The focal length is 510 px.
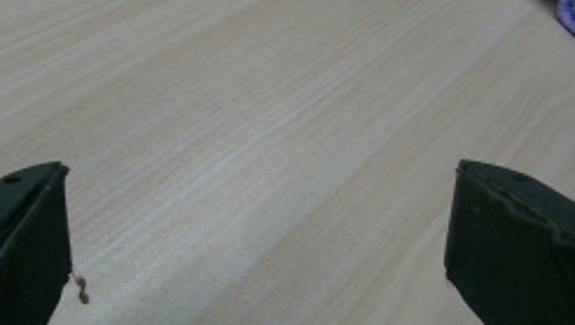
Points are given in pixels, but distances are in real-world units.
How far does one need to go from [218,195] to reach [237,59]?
6.1 cm

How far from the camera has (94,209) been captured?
14.3 cm

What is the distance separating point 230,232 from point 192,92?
2.19 inches

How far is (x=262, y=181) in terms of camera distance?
16.5 cm

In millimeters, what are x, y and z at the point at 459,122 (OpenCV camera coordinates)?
(65, -15, 205)

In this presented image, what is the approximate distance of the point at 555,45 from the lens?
0.829 feet

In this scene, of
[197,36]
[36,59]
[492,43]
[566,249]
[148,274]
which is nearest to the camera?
[566,249]

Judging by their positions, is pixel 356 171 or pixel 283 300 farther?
pixel 356 171

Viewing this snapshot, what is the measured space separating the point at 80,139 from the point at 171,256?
49mm

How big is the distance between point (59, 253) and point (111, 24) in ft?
0.406

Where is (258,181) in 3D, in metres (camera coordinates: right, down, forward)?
(-0.010, 0.006, 0.165)

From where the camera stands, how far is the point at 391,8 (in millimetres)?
238

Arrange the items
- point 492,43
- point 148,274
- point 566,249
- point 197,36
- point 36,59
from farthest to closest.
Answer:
1. point 492,43
2. point 197,36
3. point 36,59
4. point 148,274
5. point 566,249

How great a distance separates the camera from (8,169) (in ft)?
0.467

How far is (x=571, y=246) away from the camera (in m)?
0.071

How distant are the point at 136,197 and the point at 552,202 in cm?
10.9

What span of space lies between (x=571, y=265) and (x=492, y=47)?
0.618 feet

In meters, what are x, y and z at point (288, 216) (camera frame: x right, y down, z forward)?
(0.000, 0.017, 0.161)

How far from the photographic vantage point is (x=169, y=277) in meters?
0.139

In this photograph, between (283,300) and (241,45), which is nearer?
(283,300)

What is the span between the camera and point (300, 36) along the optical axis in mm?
211

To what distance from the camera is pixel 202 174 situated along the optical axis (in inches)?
6.32
